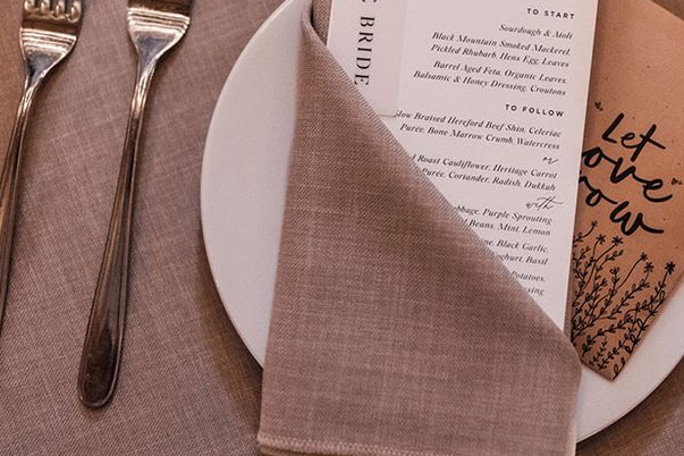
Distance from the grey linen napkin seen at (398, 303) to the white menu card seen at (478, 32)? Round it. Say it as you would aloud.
Eleven centimetres.
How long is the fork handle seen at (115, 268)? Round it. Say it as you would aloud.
Fourteen centimetres.
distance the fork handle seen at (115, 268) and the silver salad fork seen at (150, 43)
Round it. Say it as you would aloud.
Nine centimetres.
